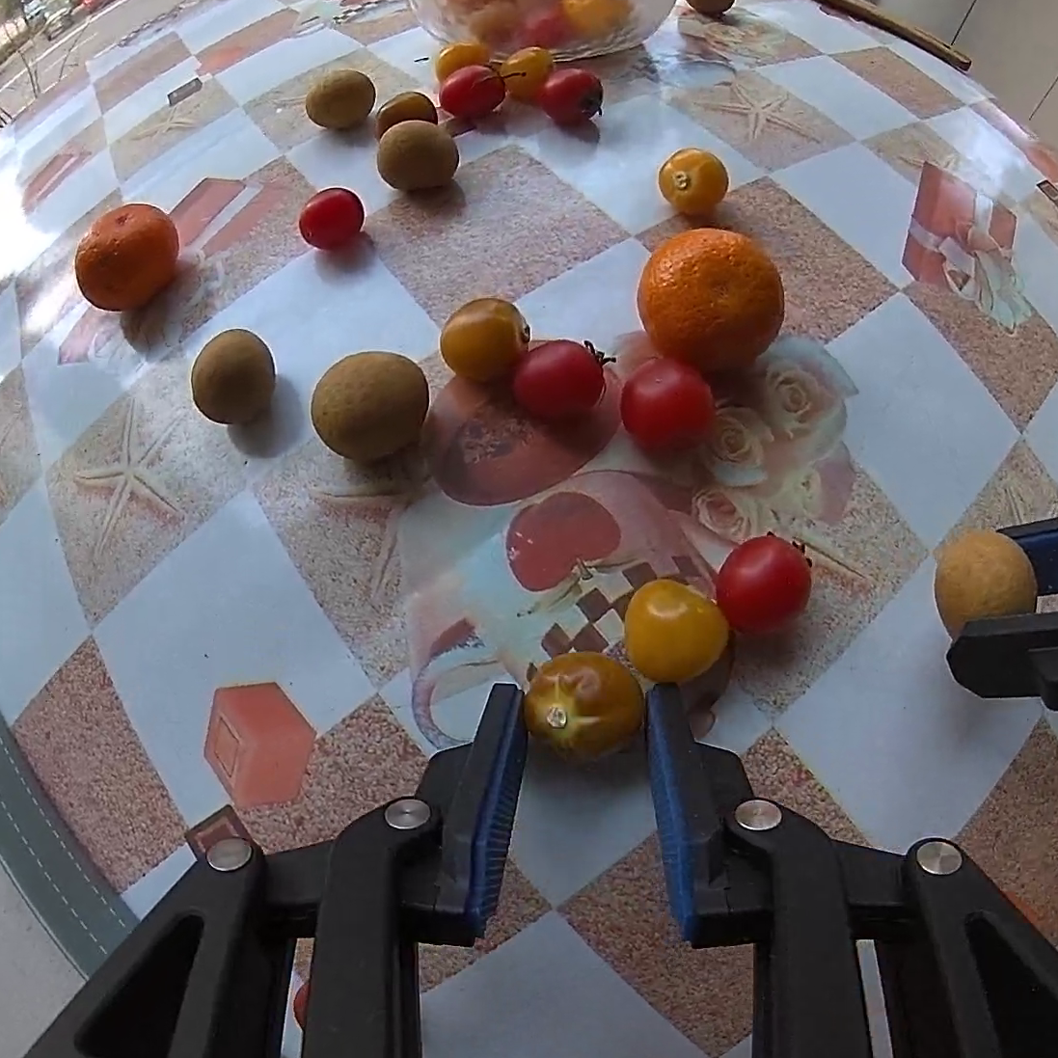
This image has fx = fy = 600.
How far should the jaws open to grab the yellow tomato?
Around 0.024 metres across.
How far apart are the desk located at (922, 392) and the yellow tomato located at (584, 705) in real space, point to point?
It's about 0.136 metres.
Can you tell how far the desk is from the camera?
It's roughly 0.156 metres from the lens.
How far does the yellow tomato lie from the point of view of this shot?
Estimated at 0.111 metres.
